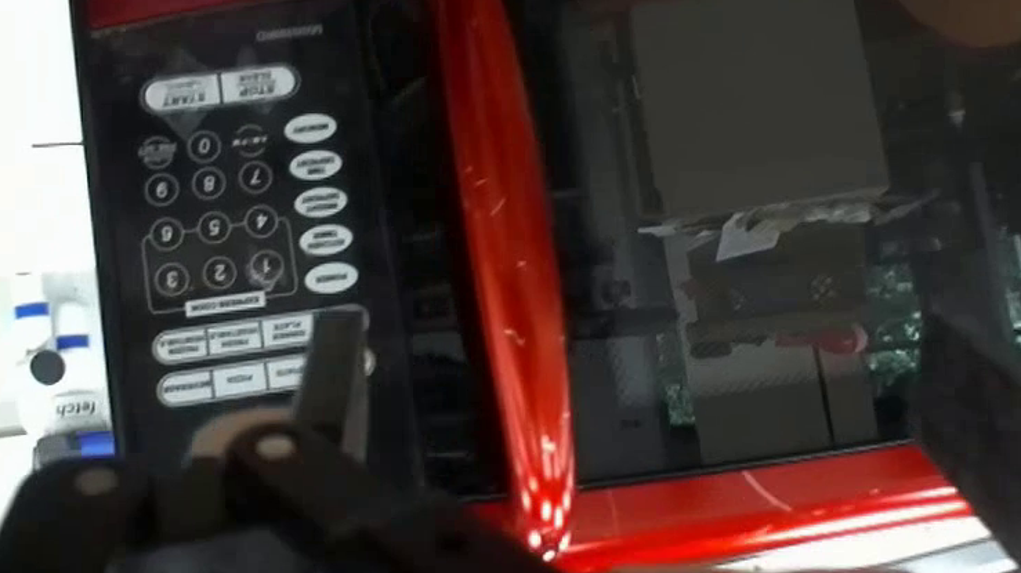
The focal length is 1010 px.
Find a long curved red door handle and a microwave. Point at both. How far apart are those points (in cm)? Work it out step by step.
Long curved red door handle: at (503, 195), depth ~ 30.2 cm
Microwave: at (644, 105), depth ~ 35.5 cm
Offset in the image plane ~ 6.2 cm
Depth offset = 35.5 - 30.2 = 5.3 cm
Total distance = sqrt(offset in the image plane**2 + depth offset**2) = sqrt(6.2**2 + 5.3**2) = 8.2 cm
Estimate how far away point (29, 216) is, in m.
0.817
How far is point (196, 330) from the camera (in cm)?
33.0
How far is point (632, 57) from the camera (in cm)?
35.6
